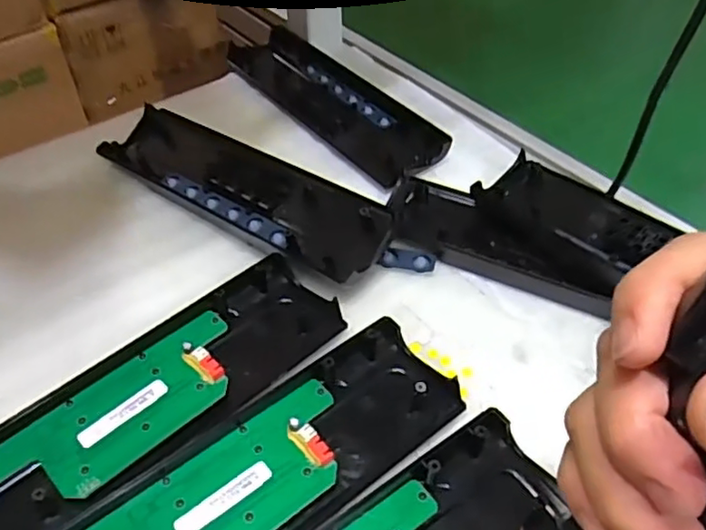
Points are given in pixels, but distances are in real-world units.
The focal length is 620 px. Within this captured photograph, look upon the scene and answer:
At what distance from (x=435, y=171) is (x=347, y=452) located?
0.808ft

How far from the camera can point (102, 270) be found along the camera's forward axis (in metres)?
0.420

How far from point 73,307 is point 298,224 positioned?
0.506 ft

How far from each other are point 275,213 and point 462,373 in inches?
6.62

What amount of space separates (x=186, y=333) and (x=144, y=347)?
2.4 cm

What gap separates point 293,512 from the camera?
293 mm

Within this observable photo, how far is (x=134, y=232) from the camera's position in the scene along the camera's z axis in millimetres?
438

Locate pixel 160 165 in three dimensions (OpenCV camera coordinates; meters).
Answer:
(-0.147, -0.076, 0.473)

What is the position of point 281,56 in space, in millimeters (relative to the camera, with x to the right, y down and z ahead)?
(-68, -199, 593)

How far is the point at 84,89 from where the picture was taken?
1.025 m

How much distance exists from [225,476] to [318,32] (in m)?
0.419

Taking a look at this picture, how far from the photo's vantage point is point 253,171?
0.454 metres

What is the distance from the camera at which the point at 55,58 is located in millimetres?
943

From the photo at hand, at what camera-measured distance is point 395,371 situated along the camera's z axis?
346 millimetres

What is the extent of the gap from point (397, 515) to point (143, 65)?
38.91 inches

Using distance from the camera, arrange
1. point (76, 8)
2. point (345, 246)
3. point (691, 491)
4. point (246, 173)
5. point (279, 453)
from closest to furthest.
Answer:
point (691, 491) < point (279, 453) < point (345, 246) < point (246, 173) < point (76, 8)

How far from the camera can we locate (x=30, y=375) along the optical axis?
36.9 cm

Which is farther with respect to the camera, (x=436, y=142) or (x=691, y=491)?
(x=436, y=142)

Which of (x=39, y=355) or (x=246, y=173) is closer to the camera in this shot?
(x=39, y=355)

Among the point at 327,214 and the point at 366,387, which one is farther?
the point at 327,214

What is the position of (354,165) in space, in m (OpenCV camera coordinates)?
(0.001, -0.080, 0.498)

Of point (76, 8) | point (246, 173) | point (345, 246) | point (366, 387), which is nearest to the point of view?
point (366, 387)

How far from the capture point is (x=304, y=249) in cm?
40.5
